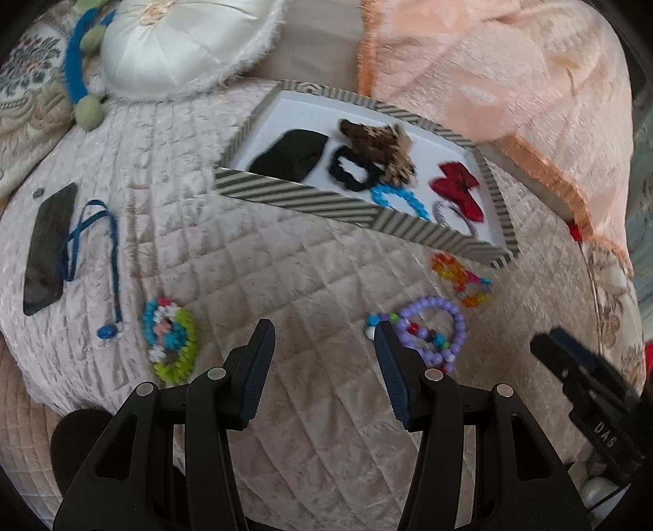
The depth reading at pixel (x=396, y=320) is 18.9 cm.
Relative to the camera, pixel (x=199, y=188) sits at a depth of 22.1 cm.
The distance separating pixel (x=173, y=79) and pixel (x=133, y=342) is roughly 37.4 cm.
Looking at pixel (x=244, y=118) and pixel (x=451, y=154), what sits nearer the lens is pixel (x=244, y=118).
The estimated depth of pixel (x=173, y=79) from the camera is 25.4 cm.
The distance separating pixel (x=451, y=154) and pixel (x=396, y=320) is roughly 31.5 cm.
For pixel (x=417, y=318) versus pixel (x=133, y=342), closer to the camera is pixel (x=133, y=342).
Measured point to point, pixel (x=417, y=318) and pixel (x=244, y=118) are 32.3 cm apart.
